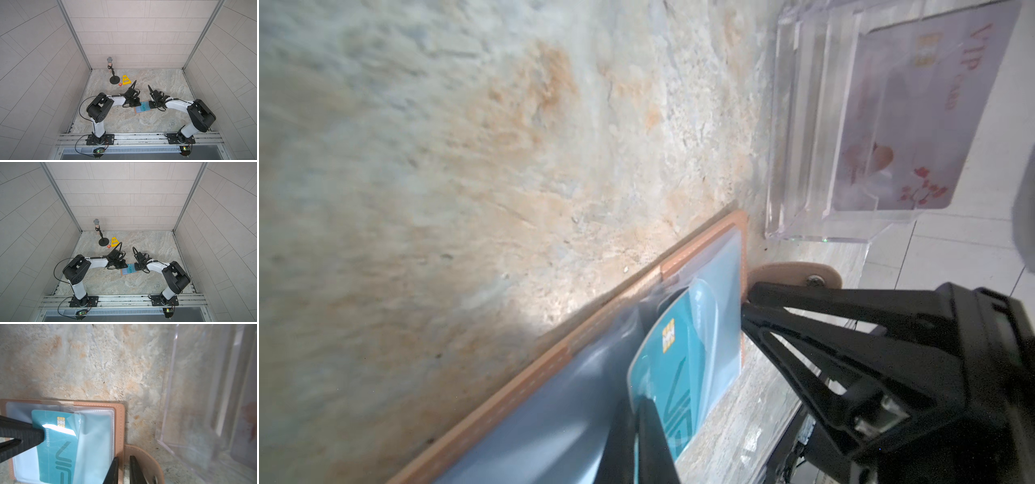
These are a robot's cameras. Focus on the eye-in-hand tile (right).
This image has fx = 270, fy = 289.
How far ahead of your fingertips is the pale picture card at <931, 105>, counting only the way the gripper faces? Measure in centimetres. 8.8 centimetres
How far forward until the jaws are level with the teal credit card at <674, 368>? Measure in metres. 0.020 metres
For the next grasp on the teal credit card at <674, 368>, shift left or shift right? right
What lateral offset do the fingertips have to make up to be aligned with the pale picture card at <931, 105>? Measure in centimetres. 14.6 centimetres right
